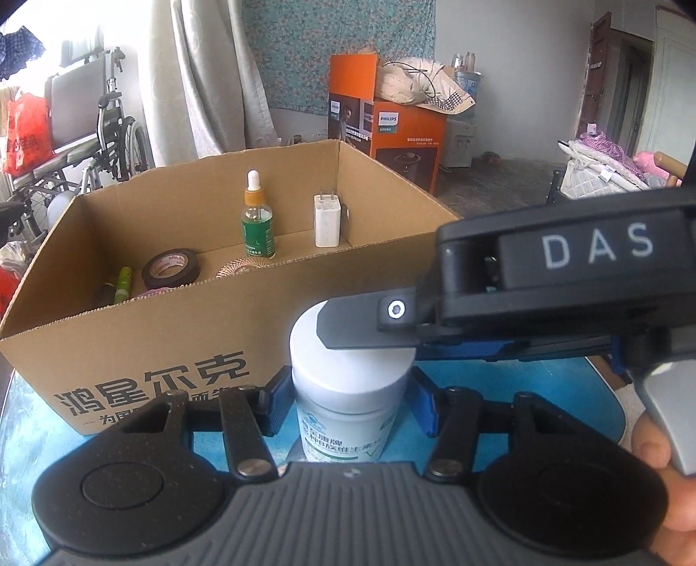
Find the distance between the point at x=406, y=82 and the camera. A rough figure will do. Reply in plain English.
Roughly 1187 mm from the viewpoint.

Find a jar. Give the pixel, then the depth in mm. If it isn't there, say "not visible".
x=348, y=418, 113 mm

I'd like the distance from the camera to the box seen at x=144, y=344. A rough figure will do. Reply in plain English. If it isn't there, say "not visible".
Somewhere near 153 mm.

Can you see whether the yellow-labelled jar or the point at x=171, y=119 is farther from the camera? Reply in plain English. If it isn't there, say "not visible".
not visible

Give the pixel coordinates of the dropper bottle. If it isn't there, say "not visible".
x=258, y=222

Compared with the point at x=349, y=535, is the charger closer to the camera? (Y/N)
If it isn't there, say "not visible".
N.

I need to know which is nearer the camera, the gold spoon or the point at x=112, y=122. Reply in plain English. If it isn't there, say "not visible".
not visible

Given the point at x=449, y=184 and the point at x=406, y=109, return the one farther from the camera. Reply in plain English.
That's the point at x=449, y=184.

